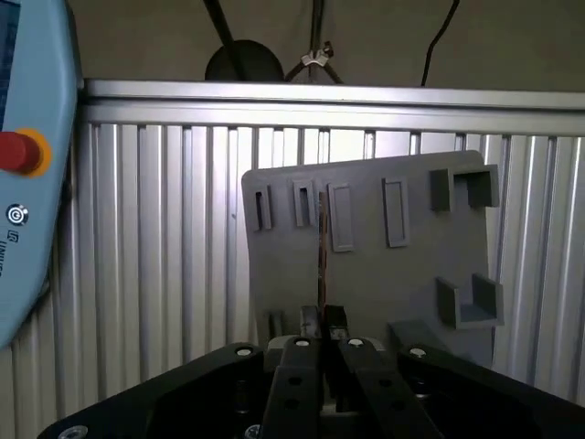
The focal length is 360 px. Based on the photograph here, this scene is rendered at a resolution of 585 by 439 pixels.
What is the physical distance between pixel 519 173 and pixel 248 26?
960mm

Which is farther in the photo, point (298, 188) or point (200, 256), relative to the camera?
point (200, 256)

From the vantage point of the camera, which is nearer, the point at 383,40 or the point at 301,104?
the point at 301,104

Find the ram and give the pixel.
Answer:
(322, 257)

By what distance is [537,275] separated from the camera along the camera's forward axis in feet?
1.05

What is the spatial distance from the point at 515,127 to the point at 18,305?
17.48 inches

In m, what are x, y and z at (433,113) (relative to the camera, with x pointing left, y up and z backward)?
(-0.121, 0.095, -0.310)

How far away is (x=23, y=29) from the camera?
26.5cm

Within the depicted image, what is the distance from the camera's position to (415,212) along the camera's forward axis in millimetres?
308

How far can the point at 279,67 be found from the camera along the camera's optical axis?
3.409 feet

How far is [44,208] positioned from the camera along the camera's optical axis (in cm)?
28.1

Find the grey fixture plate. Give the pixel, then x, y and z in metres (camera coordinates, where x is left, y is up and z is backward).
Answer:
(384, 275), at (-0.079, -0.045, -0.313)

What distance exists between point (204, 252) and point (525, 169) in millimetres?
291

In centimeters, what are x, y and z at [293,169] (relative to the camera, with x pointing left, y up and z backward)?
(-0.1, 4.5, -30.5)

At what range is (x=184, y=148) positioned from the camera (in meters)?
0.32

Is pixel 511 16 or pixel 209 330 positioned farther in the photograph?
pixel 511 16

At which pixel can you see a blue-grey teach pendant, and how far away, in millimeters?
(27, 183), 277 millimeters

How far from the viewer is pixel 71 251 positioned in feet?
1.06

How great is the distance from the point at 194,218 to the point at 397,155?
18.5cm

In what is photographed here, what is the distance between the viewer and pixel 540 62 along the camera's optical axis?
1026 millimetres
